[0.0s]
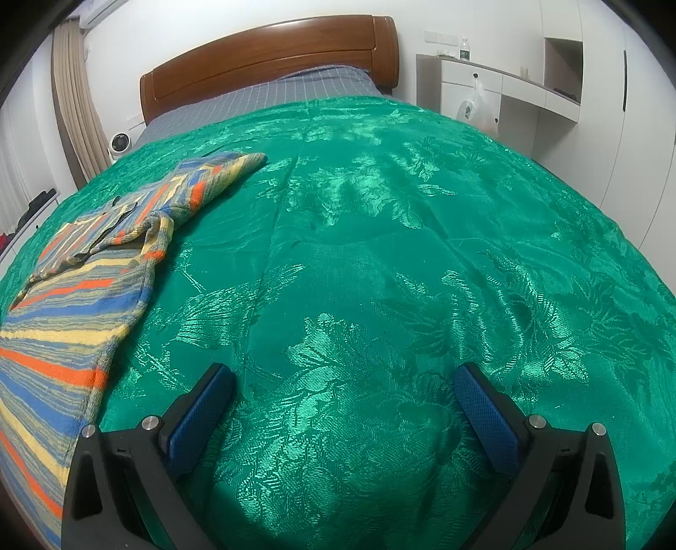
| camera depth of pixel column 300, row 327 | 4.2 inches. |
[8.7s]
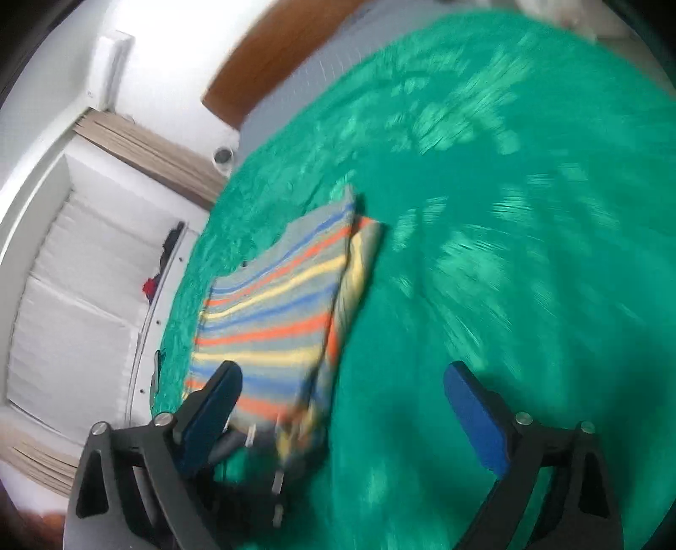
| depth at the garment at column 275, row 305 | 11.4 inches. |
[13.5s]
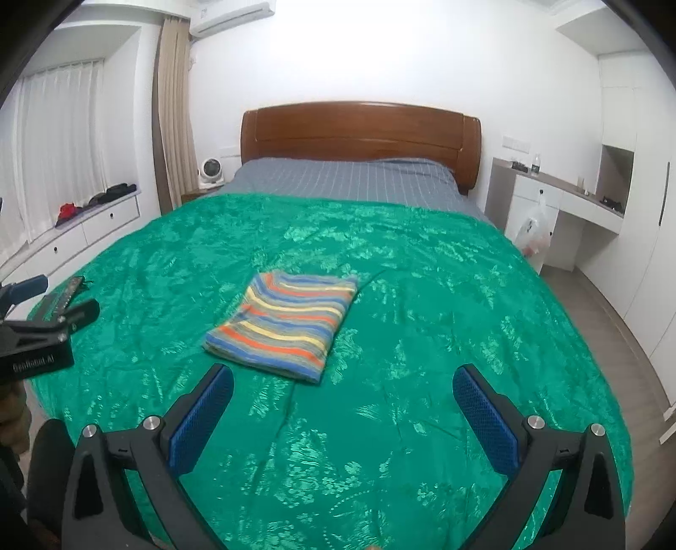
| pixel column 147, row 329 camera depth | 15.3 inches. |
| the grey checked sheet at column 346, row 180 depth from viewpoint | 56.2 inches. |
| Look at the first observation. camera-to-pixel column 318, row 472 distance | 2.7 inches. |
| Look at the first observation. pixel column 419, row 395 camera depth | 3.3 inches. |
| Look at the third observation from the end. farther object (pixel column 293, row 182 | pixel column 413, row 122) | Pixel column 413, row 122. |
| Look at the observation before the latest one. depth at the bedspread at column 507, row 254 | 5.3 inches. |
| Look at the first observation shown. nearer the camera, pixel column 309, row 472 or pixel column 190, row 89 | Pixel column 309, row 472. |
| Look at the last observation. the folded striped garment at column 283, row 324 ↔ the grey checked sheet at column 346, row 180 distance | 49.0 inches. |
